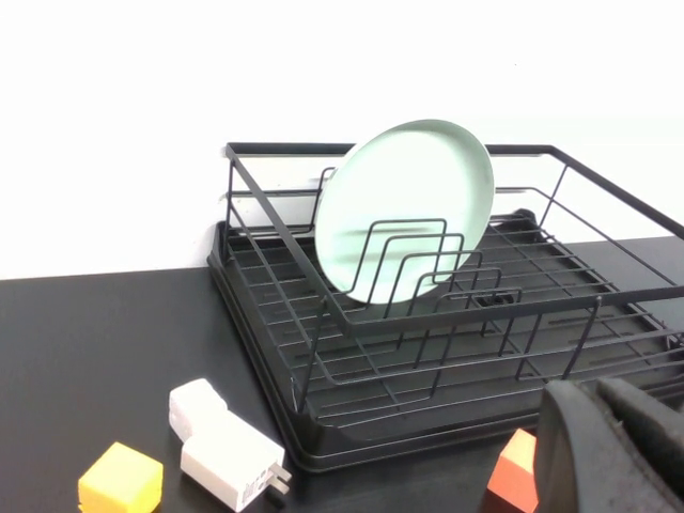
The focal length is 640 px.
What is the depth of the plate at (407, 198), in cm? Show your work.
Real size: about 19.6 cm
Edges: (341, 291), (466, 129)
Size in the image = sqrt((466 - 341)^2 + (291 - 129)^2) = 205 px
Depth = focal length * real size / size in the image = 640 * 19.6 / 205 = 61.2 cm
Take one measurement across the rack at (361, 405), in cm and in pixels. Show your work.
Real size: about 45.0 cm
Edges: (229, 307), (647, 307)
Size in the image = 647 - 229 = 418 px
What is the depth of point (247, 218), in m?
0.704
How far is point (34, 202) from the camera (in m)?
0.612
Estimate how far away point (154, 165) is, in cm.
63.4
